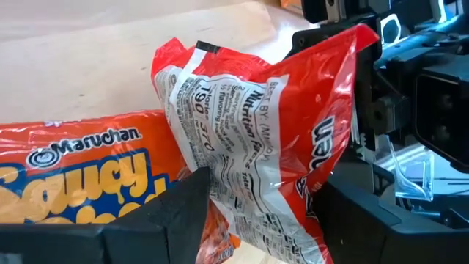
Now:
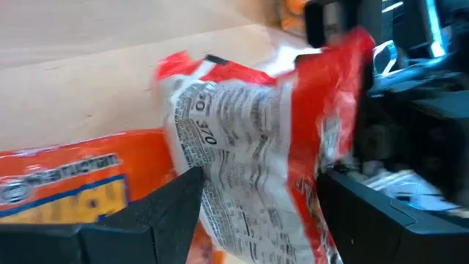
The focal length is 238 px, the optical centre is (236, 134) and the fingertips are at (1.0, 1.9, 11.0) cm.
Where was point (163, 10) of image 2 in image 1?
out of view
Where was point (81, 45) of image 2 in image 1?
[73, 21]
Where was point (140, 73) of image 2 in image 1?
[134, 52]
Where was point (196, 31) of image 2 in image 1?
[191, 8]
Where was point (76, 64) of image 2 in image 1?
[70, 41]
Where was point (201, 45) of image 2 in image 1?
[198, 22]
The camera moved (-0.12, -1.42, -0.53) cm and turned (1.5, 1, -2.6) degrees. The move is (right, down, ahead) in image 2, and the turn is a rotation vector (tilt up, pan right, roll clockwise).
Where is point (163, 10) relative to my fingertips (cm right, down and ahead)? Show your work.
In image 1: out of view, so can't triangulate
Estimated depth ≈ 20.6 cm
Right of the camera = (x - centre x) * depth / focal length = (163 - 236) * 20.6 / 238 = -6.3 cm
Down from the camera = (y - centre y) * depth / focal length = (10 - 134) * 20.6 / 238 = -10.7 cm
Offset = (right, down, depth) - fingertips = (-6.3, -10.7, 20.6) - (1.0, 1.9, 11.0) = (-7.3, -12.6, 9.6) cm
Between the fingers? no
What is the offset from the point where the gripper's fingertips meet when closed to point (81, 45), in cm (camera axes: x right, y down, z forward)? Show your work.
In image 1: (73, 21)
Lens distortion: small
With the camera's turn undone = (73, 21) rotated by (-1.5, -1, 2.6) degrees = (74, 20)
Shift in y = 20 - 45 = -25 px
Pixels from centre = 20 - 134 = -114 px
Depth = (focal length * move down - pixels from centre * move ahead) / shift = (238 * (-1.42) - (-114) * (-0.53)) / (-25) = (-337.96 - 60.42) / (-25) = -398.38 / (-25) = 15.9 cm
Right of the camera ≈ -10.5 cm
Down from the camera ≈ -6.0 cm
Offset = (right, down, depth) - fingertips = (-10.5, -6.0, 15.9) - (1.0, 1.9, 11.0) = (-11.5, -7.9, 4.9) cm
Between the fingers? no
